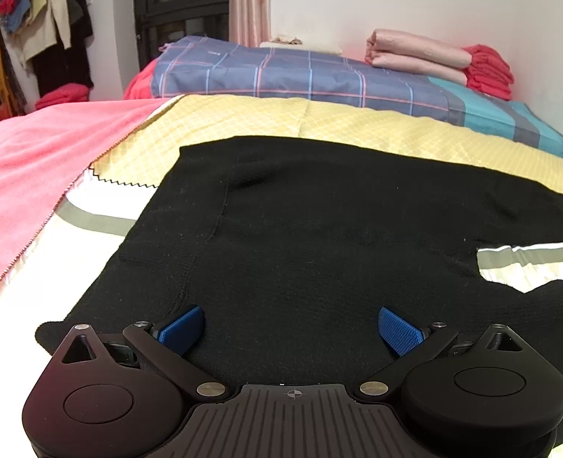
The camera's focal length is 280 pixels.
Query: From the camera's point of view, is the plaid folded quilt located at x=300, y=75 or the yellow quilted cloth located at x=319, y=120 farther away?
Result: The plaid folded quilt.
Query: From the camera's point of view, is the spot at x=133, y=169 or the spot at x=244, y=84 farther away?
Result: The spot at x=244, y=84.
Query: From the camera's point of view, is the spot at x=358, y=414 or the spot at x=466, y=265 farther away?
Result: The spot at x=466, y=265.
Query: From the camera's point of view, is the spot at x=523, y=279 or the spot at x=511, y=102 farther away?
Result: The spot at x=511, y=102.
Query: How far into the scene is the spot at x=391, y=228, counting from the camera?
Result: The depth is 20.9 cm.
